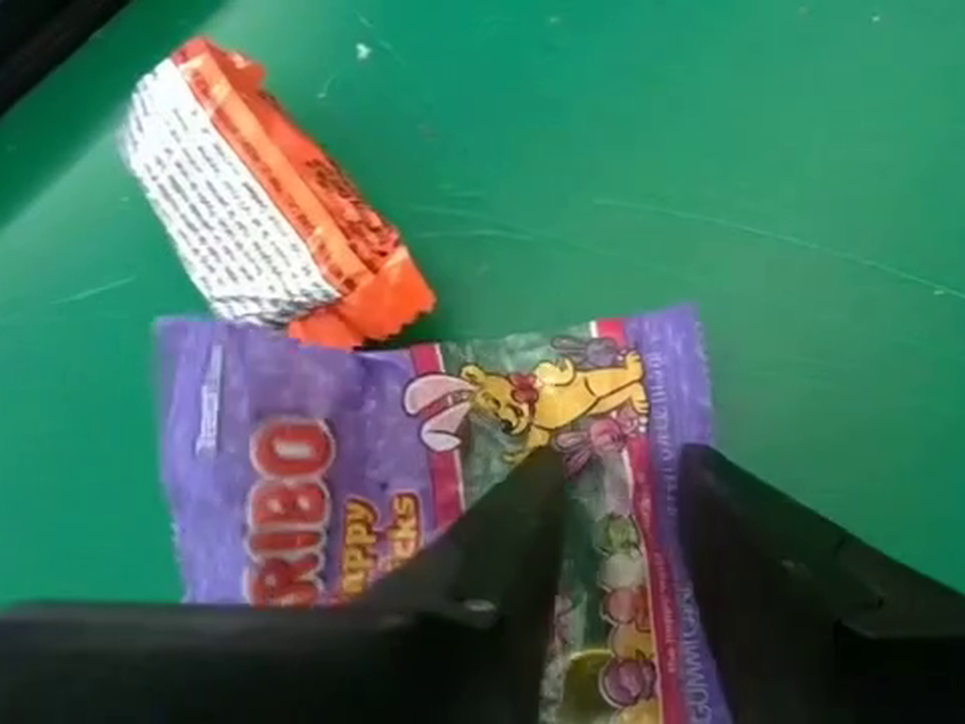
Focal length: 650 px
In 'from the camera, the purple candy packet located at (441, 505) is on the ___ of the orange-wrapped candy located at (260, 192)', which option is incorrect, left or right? left
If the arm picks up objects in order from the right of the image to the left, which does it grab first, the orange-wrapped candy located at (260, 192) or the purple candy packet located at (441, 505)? the purple candy packet
